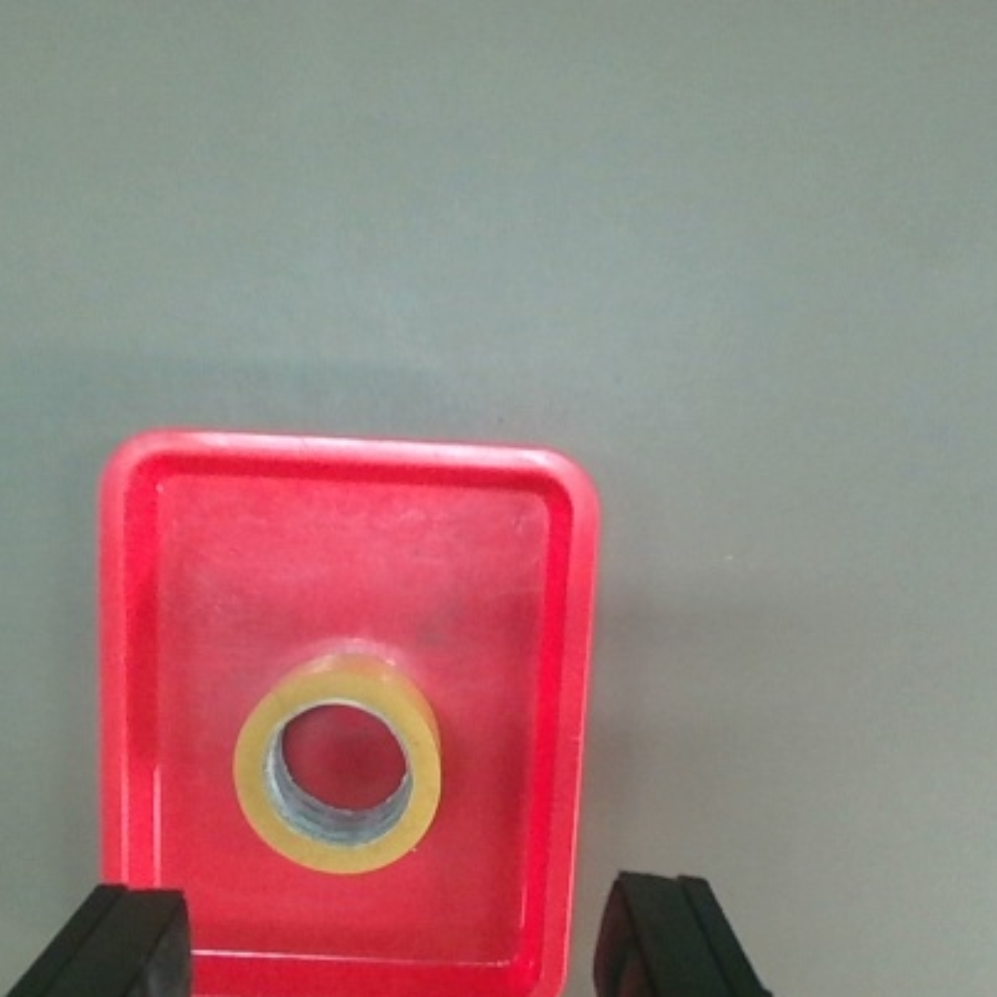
<question>I need the width of the tape seen at (325, 839).
[A] 4.9 centimetres
[B] 10.5 centimetres</question>
<answer>B</answer>
<question>Looking at this photo, what's the depth of the tape seen at (325, 839)?
[A] 14.1 centimetres
[B] 49.9 centimetres
[C] 26.5 centimetres</question>
<answer>B</answer>
<question>Depth of the red tray seen at (261, 555) from the viewer?
[A] 11.9 centimetres
[B] 114.6 centimetres
[C] 25.4 centimetres
[D] 53.9 centimetres</question>
<answer>D</answer>
